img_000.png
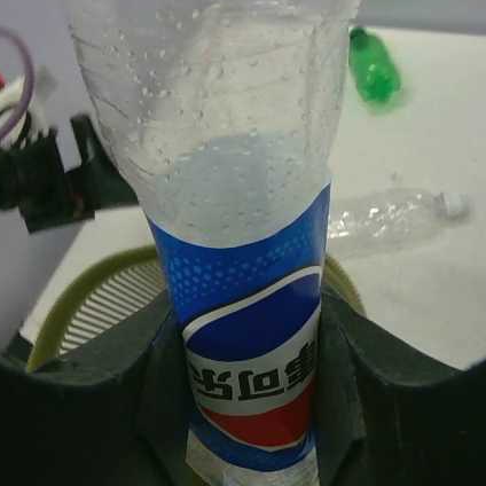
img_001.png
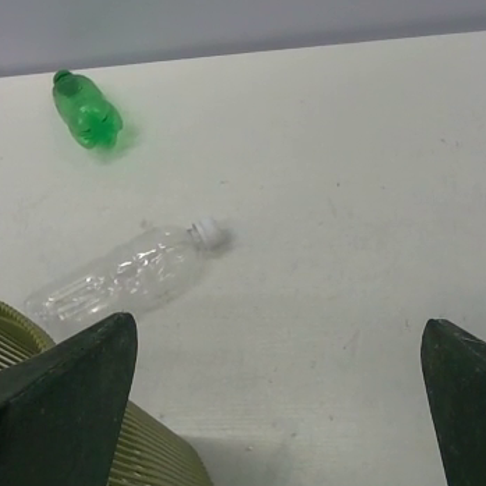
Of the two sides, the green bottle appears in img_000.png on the right.
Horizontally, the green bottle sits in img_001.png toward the left.
